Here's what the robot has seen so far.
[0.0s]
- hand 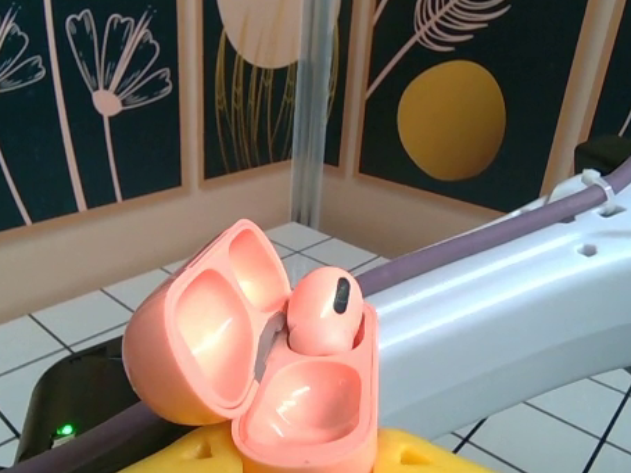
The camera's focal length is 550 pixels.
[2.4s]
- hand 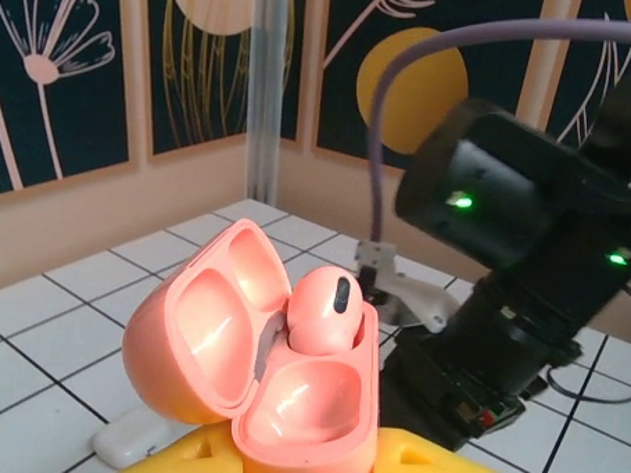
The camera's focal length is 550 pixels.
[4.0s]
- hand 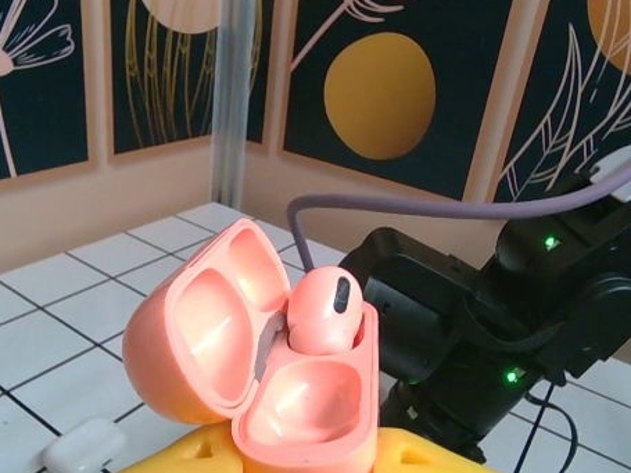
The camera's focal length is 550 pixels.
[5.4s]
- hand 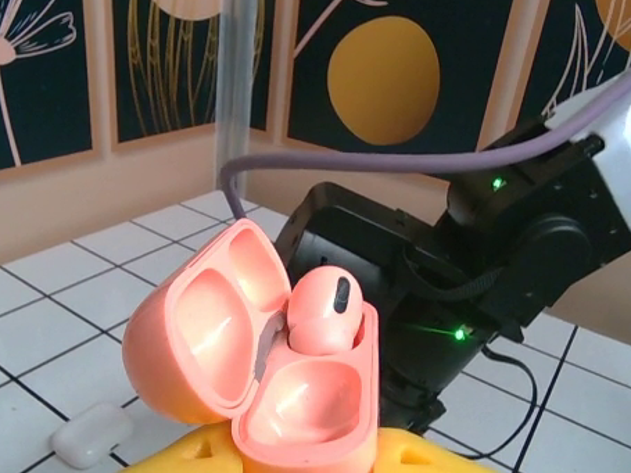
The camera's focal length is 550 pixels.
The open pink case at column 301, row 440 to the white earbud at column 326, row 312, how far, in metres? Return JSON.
{"value_m": 0.028}

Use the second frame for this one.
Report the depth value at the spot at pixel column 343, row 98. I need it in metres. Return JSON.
{"value_m": 0.883}

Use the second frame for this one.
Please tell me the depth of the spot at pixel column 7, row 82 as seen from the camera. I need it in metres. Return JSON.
{"value_m": 0.597}

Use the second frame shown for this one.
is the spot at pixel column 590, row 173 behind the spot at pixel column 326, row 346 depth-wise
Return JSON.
{"value": true}

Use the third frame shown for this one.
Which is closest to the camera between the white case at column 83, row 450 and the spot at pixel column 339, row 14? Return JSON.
{"value": "white case at column 83, row 450"}

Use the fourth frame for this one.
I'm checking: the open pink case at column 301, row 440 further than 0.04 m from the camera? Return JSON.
{"value": true}

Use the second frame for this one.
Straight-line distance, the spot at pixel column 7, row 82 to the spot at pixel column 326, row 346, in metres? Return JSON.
{"value_m": 0.632}

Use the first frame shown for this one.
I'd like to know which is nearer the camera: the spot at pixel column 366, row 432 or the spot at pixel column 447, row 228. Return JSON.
{"value": "spot at pixel column 366, row 432"}

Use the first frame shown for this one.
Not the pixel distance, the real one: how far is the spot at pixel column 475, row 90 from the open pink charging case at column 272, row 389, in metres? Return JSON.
{"value_m": 0.796}

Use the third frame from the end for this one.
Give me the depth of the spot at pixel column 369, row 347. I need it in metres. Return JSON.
{"value_m": 0.102}

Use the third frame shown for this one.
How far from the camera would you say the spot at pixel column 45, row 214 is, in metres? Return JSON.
{"value_m": 0.698}

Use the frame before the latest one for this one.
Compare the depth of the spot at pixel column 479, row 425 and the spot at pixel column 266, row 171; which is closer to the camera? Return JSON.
{"value": "spot at pixel column 479, row 425"}

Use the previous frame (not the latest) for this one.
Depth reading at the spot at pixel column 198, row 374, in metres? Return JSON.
{"value_m": 0.074}

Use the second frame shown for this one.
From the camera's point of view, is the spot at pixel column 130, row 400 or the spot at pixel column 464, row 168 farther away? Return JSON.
{"value": "spot at pixel column 130, row 400"}

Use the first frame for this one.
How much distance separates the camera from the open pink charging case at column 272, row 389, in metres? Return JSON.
{"value_m": 0.089}

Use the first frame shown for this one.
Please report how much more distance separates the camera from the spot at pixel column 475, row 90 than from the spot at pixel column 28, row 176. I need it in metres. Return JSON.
{"value_m": 0.172}

